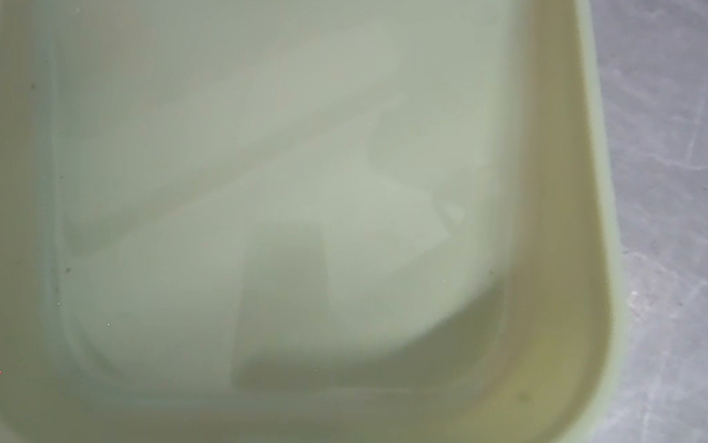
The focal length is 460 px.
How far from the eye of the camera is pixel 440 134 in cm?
11.2

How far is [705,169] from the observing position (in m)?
0.125

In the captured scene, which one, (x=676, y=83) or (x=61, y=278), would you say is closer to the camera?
(x=61, y=278)

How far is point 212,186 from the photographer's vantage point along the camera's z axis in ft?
0.340

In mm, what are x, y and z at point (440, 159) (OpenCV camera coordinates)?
(19, -14, 111)

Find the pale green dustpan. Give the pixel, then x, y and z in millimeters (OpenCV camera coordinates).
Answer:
(283, 162), at (-17, -13, 106)

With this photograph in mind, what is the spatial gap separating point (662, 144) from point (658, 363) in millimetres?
50

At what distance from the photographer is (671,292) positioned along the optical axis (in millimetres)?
125

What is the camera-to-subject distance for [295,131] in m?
0.107

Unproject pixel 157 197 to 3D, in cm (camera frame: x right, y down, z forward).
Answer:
(-4.6, -0.5, 10.2)

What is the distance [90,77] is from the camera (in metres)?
0.101

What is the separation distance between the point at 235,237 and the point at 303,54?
0.044 meters

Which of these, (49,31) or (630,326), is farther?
(630,326)

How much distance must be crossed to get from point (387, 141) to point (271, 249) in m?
0.036

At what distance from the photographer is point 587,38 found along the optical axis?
108 millimetres

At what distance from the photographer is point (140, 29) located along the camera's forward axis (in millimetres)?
104

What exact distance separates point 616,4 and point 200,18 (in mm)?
101
